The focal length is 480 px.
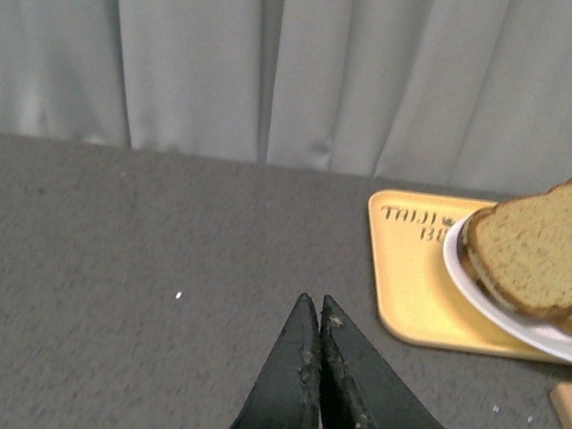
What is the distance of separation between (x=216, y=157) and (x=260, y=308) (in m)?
0.274

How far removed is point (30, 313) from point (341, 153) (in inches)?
15.75

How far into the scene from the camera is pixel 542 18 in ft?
1.646

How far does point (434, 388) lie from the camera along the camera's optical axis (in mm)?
381

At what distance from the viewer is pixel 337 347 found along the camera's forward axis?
8.0 cm

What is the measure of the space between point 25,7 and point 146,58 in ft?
0.464

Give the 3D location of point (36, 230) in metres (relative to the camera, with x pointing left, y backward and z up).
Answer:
(0.264, -0.487, -0.017)

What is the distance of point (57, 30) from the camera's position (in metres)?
0.544

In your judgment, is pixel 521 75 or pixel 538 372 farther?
pixel 521 75

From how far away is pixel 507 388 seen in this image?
388 mm

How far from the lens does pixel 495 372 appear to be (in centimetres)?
39.9

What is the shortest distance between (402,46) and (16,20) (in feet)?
1.520

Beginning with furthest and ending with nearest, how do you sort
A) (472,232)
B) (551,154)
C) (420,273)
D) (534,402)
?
(551,154)
(420,273)
(472,232)
(534,402)

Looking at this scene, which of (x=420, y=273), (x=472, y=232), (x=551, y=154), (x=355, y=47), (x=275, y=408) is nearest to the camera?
(x=275, y=408)

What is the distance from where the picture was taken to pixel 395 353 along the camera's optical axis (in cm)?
40.6

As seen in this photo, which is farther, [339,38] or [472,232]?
[339,38]

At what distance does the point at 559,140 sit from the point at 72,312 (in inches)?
22.51

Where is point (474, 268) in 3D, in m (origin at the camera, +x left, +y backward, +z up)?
(-0.172, -0.440, -0.050)

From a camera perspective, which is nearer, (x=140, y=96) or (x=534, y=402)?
(x=534, y=402)

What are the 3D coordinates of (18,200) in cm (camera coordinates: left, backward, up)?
(30.5, -52.6, 1.6)

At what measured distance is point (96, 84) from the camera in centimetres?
59.4

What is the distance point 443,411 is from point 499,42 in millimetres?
388

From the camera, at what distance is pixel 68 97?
1.984ft
